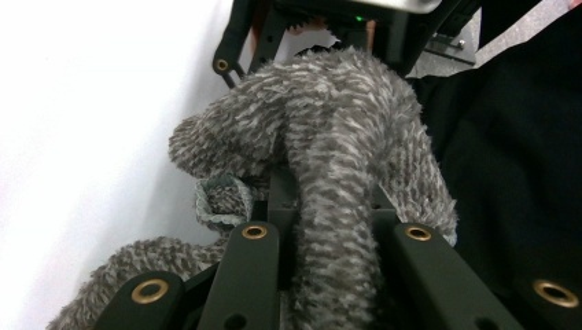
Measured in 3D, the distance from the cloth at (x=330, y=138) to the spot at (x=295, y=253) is three centimetres.
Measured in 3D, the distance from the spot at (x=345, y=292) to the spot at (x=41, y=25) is twenty-five centimetres.
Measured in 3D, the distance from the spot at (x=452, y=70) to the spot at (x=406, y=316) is one hundred thirty-nine centimetres.
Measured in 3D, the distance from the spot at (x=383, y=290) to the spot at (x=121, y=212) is fifteen centimetres.
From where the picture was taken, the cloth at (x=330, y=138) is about eight centimetres away.
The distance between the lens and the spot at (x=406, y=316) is six centimetres.
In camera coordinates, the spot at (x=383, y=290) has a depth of seven centimetres.
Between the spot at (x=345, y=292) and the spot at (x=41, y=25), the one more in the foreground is the spot at (x=345, y=292).
